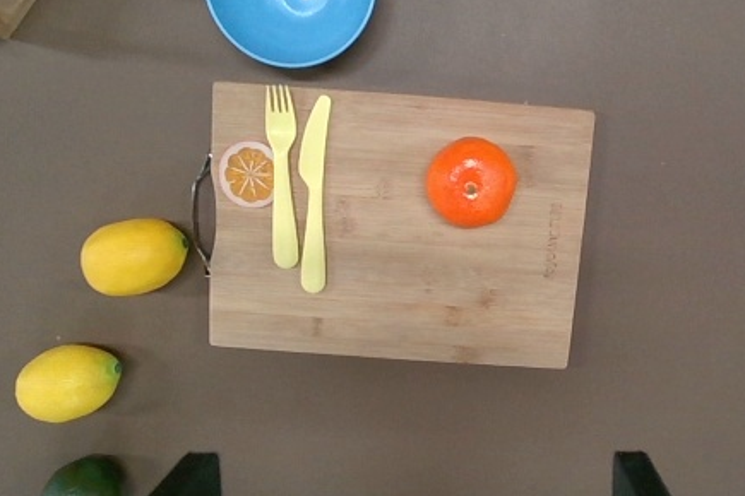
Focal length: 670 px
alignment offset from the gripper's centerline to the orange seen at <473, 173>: 0.8 inches right, 2.5 inches up.
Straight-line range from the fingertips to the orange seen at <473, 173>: 14.9 inches.
